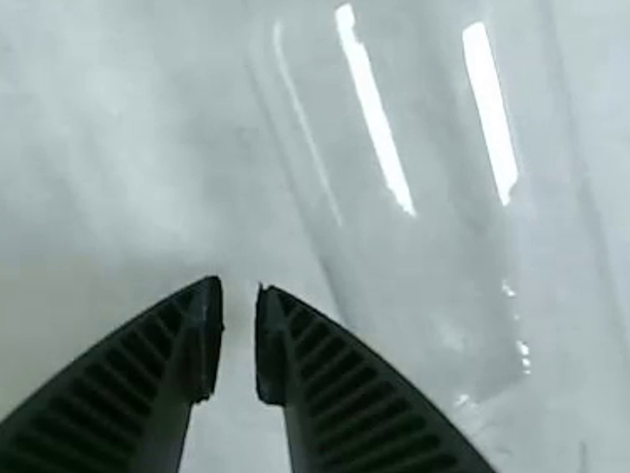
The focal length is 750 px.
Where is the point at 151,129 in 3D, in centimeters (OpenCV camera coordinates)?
(-2.9, -1.9, 13.2)

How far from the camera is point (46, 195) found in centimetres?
13.1

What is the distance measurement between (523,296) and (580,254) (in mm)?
14

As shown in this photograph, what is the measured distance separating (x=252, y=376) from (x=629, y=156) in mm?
87

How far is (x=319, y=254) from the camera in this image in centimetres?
14.9

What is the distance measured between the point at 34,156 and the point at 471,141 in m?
0.082

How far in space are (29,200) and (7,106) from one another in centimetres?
1.7

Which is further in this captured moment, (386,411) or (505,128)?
(505,128)

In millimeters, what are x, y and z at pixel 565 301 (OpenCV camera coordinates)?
(53, 14, 164)

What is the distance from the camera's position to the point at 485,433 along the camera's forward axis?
0.546ft

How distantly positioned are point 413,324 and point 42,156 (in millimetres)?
79

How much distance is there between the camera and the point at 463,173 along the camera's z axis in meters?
0.150

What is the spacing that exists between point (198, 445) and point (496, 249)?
0.073 m

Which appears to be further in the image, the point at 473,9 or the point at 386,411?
the point at 473,9

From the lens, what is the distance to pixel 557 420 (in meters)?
0.172

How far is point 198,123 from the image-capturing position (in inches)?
5.28

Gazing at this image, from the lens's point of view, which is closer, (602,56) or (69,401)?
(69,401)

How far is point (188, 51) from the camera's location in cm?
13.1

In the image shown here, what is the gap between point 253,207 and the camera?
141 millimetres

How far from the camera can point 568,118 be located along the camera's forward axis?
0.151 metres

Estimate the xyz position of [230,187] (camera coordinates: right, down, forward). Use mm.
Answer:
(-16, -9, 139)
